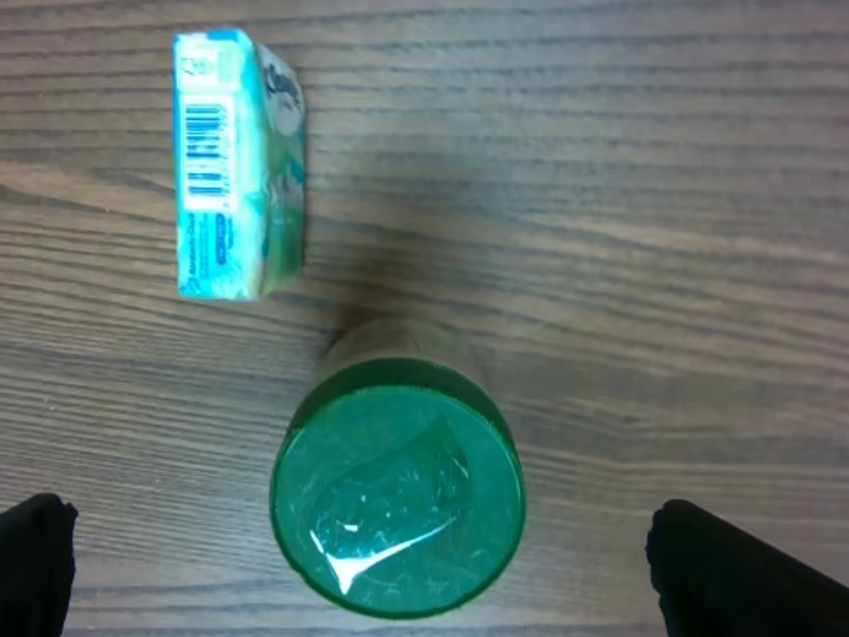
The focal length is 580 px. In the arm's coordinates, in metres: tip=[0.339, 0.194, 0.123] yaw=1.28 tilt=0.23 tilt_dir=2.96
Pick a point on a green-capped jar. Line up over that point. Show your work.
Green-capped jar: pixel (397, 487)
Spot straight below the gripper: (382, 422)
Error right in the image ≈ 0.003 m
Error up in the image ≈ -0.017 m
Image right, in the arm's axes = (cos(yaw), sin(yaw)) = (cos(1.28), sin(1.28)) = (0.287, 0.958)
Image up, in the arm's axes = (-sin(yaw), cos(yaw)) = (-0.958, 0.287)
Move = error right × image right + error up × image up = 0.003 × (0.287, 0.958) + (-0.017) × (-0.958, 0.287) = (0.017, -0.002) m
New position = tip + move = (0.339, 0.194) + (0.017, -0.002) = (0.356, 0.192) m
Length of the move = √(0.017² + (-0.002)²) = 0.017 m
Lined up before moving (within 0.02 m)? 0.017 < 0.02, so yes
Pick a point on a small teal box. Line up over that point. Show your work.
Small teal box: pixel (237, 163)
Spot straight below the gripper: (382, 422)
Error right in the image ≈ -0.042 m
Error up in the image ≈ 0.063 m
Image right, in the arm's axes = (cos(yaw), sin(yaw)) = (cos(1.28), sin(1.28)) = (0.287, 0.958)
Image up, in the arm's axes = (-sin(yaw), cos(yaw)) = (-0.958, 0.287)
Move = error right × image right + error up × image up = -0.042 × (0.287, 0.958) + 0.063 × (-0.958, 0.287) = (-0.072, -0.022) m
New position = tip + move = (0.339, 0.194) + (-0.072, -0.022) = (0.267, 0.172) m
Length of the move = √((-0.072)² + (-0.022)²) = 0.075 m
Lined up before moving (within 0.02 m)? 0.075 ≥ 0.02, so no
